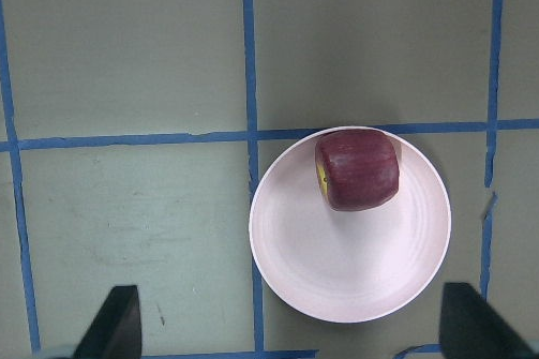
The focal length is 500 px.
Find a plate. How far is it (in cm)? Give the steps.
Location: (338, 266)
Edges: (249, 224), (450, 224)
Size in the image = 450 - 249 = 201 px
Real size ≈ 19.9 cm
Distance from the camera = focal length · real size / size in the image = 500 · 19.9 / 201 = 49.5 cm
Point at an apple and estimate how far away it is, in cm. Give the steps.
Location: (357, 166)
Edges: (351, 129), (364, 209)
Size in the image = √((364 - 351)² + (209 - 129)²) = 81 px
Real size ≈ 7.3 cm
Distance from the camera = focal length · real size / size in the image = 500 · 7.3 / 81 = 45.1 cm
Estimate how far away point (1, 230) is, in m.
0.518
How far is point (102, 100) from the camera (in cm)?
49.6
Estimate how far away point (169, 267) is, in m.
0.526
